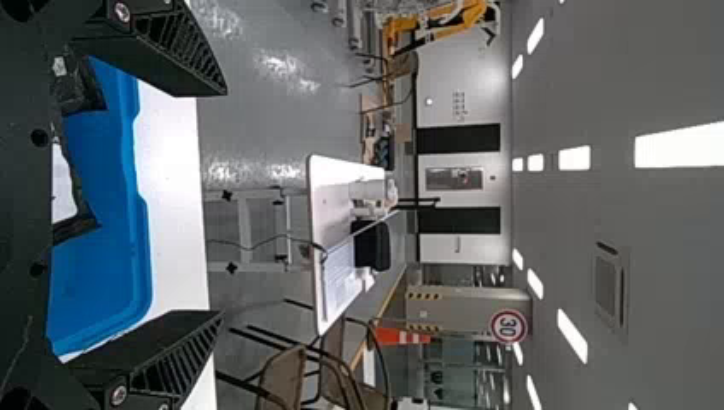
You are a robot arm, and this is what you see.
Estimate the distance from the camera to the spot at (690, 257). Approximately 260 cm
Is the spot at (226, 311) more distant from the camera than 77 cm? Yep
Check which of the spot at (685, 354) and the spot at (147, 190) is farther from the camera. The spot at (685, 354)
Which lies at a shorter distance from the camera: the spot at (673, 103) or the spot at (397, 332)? The spot at (673, 103)
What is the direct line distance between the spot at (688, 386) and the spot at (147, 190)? Approximately 366 cm
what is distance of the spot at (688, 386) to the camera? Approximately 265 cm
